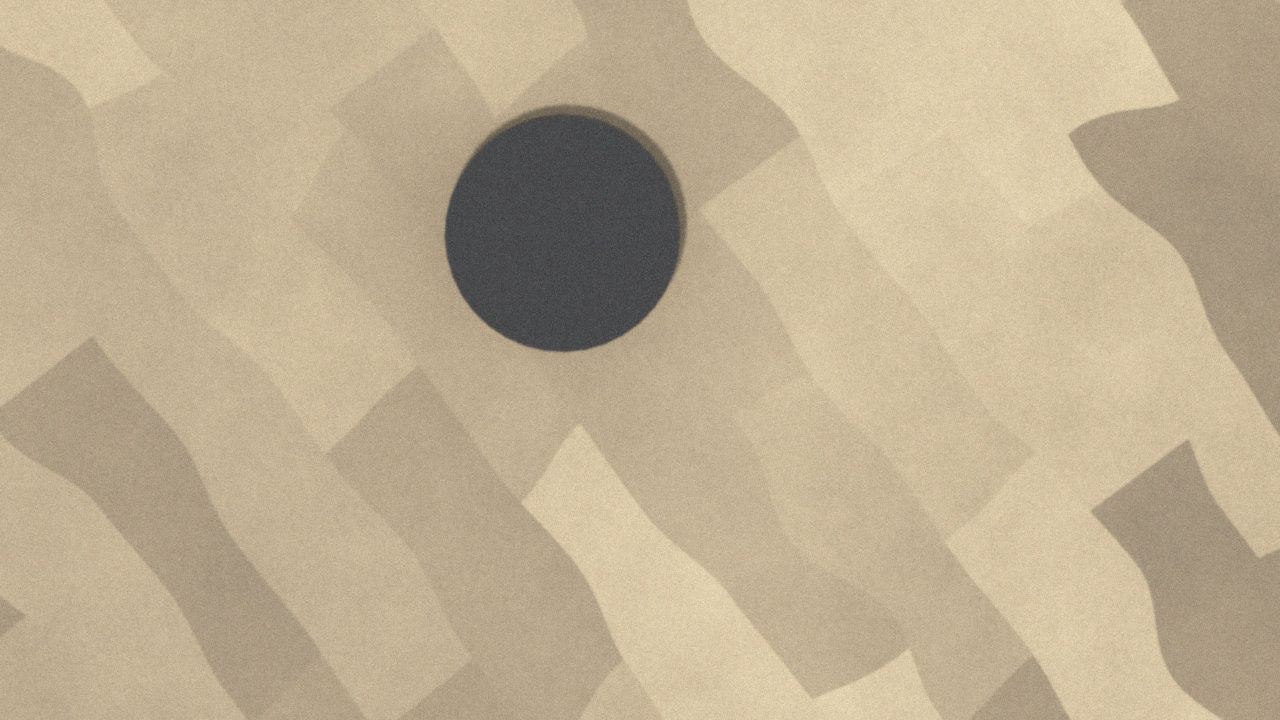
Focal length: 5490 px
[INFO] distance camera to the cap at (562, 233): 90.2cm
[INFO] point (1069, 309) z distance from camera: 92.0cm
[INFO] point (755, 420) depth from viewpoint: 92.2cm
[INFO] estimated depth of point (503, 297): 90.2cm
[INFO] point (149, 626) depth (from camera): 92.4cm
